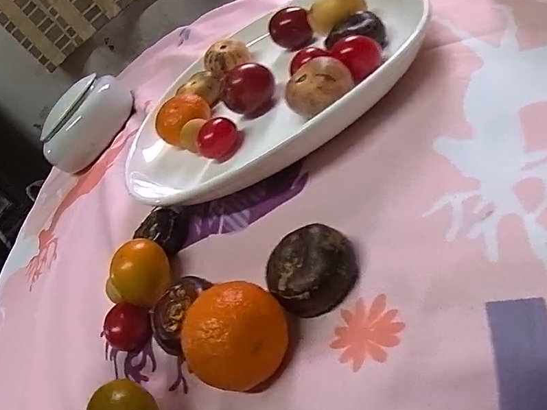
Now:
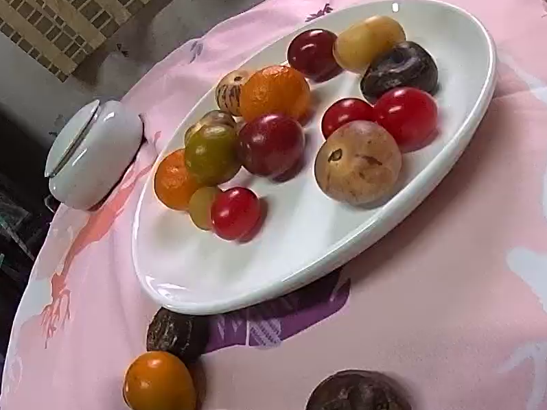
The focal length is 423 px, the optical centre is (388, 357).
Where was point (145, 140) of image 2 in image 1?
[134, 111]
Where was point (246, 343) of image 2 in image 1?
[219, 232]
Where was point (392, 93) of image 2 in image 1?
[346, 39]
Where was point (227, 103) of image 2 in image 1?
[212, 66]
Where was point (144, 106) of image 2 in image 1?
[134, 84]
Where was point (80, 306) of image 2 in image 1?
[67, 246]
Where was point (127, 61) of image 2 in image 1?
[113, 55]
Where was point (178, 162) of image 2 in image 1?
[171, 105]
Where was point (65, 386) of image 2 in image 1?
[47, 315]
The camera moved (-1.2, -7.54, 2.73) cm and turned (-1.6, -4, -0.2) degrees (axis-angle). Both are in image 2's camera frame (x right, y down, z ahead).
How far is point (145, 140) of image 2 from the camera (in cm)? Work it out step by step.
In image 1: (134, 111)
Lens distortion: too large to triangulate
Estimated depth: about 39.3 cm
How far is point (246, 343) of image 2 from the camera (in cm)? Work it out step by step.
In image 1: (219, 232)
Lens distortion: too large to triangulate
Estimated depth: about 21.1 cm
